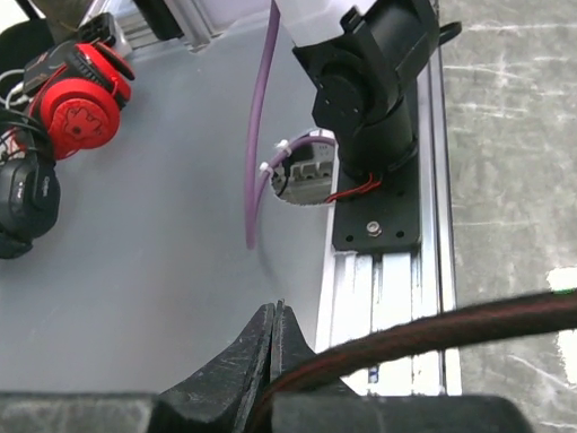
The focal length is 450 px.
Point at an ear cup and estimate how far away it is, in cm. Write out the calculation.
Pixel: (80, 114)
Edges: (45, 127), (114, 100)
Apparent span = √((114 - 45)² + (127 - 100)²) = 74 px
Physical span ≈ 8.5 cm
Distance = focal length · physical span / apparent span = 450 · 8.5 / 74 = 51.7 cm
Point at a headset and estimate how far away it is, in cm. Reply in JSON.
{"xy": [17, 211], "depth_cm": 47.2}
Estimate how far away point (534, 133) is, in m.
0.361
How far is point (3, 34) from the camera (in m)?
1.711
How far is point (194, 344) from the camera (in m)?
0.372
